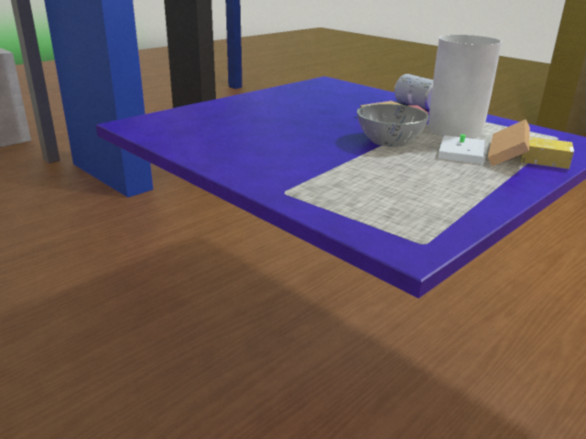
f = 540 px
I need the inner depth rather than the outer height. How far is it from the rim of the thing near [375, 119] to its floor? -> 0.06 m
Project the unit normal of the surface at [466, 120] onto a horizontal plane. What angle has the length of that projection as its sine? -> 89°
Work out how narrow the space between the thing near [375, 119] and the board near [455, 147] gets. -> 0.05 m
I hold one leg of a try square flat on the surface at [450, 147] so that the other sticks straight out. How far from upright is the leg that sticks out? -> 1°
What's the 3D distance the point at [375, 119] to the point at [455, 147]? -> 0.20 m
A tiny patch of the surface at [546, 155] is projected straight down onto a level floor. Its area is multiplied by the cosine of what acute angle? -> 90°
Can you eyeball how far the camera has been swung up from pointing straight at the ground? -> 63°
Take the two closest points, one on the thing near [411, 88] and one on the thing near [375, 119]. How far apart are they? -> 0.18 m
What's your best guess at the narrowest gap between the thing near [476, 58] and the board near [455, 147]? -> 0.04 m
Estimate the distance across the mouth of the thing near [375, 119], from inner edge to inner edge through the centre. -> 0.14 m
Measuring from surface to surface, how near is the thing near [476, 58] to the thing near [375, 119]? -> 0.05 m
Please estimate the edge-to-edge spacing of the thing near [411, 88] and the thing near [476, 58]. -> 0.07 m
